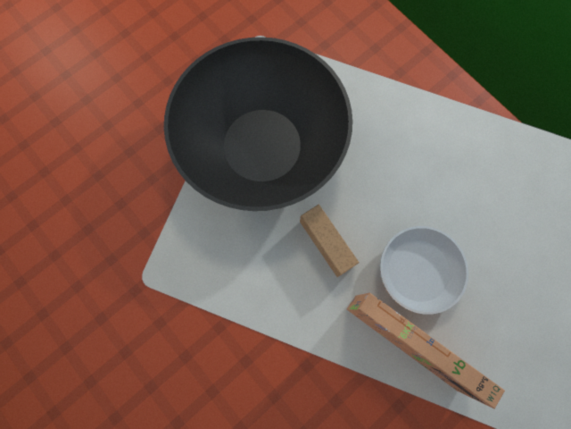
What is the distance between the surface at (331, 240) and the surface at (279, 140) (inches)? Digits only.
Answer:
5.0
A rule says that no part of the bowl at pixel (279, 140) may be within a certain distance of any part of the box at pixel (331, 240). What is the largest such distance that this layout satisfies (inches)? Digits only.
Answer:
0.7
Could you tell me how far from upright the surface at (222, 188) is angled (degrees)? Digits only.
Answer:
38
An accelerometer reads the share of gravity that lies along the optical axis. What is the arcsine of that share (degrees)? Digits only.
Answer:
77
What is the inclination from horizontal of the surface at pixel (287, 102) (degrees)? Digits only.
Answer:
45
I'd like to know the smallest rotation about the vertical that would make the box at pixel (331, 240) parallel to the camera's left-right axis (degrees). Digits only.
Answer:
57
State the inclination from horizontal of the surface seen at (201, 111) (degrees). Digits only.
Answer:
51
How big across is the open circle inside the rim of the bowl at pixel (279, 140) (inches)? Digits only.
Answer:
6.6
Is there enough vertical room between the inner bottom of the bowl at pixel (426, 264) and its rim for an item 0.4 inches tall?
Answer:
yes
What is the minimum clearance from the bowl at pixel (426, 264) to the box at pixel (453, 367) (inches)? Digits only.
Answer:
0.6
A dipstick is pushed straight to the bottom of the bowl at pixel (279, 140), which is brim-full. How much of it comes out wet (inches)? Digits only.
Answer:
2.4
